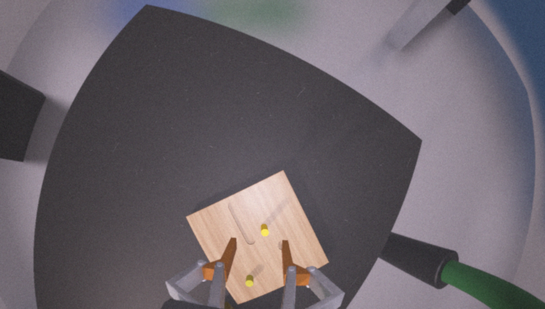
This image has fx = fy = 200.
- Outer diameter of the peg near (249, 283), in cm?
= 1.0
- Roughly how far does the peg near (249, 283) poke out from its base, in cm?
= 1.7
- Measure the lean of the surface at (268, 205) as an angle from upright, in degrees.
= 90
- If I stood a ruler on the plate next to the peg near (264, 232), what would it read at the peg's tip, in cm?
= 3.0
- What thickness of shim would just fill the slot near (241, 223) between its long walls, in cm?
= 1.2
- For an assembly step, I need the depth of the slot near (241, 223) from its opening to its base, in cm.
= 0.3
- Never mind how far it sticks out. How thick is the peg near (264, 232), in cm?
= 0.9
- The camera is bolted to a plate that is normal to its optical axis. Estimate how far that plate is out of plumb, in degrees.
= 81
